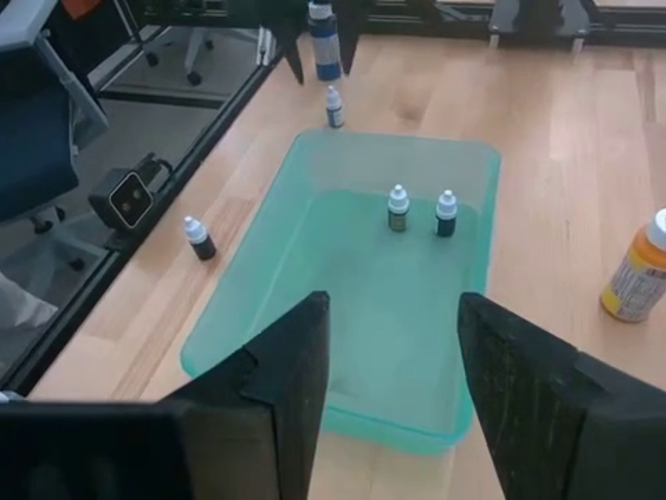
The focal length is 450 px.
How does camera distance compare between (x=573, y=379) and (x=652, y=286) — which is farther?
(x=652, y=286)

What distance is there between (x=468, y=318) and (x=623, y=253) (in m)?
0.353

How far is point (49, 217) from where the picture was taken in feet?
5.206

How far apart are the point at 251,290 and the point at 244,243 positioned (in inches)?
1.76

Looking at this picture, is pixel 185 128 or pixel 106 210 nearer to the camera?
pixel 106 210

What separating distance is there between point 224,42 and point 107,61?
67.9 centimetres

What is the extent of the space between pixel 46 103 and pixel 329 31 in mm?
1094

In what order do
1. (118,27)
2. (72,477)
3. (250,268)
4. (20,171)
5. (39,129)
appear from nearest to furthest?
1. (72,477)
2. (250,268)
3. (20,171)
4. (39,129)
5. (118,27)

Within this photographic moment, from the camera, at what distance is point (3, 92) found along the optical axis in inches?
50.53

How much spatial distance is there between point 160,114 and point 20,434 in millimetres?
2397

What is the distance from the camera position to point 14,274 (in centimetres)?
146.2

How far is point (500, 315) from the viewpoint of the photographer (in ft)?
0.294

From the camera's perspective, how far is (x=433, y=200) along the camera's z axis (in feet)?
1.448

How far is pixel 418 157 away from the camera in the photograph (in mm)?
417

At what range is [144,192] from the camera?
45.9 centimetres

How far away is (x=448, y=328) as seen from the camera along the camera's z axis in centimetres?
35.2

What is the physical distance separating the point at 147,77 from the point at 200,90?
400mm

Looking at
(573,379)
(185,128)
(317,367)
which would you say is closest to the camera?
(573,379)

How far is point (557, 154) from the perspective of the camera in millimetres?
464

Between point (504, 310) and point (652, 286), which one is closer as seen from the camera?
point (504, 310)

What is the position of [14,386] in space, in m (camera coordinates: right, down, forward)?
(-0.250, 0.108, 0.361)

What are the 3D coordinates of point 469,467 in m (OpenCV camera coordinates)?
(0.089, 0.140, 0.287)

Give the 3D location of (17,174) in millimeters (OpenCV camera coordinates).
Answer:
(-755, -181, 1098)
